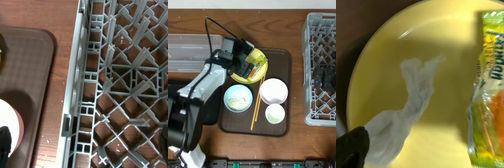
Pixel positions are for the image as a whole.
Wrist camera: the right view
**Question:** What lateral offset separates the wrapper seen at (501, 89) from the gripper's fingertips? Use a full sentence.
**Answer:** The lateral offset of the wrapper seen at (501, 89) from the gripper fingertips is 5.0 cm right.

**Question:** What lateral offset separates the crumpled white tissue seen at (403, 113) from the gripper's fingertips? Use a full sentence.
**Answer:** The lateral offset of the crumpled white tissue seen at (403, 113) from the gripper fingertips is 3.1 cm left.

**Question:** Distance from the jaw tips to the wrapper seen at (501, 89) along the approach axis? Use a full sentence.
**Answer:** Projected onto the approach axis, the distance from the fingertips to the wrapper seen at (501, 89) comes to 4.7 cm.

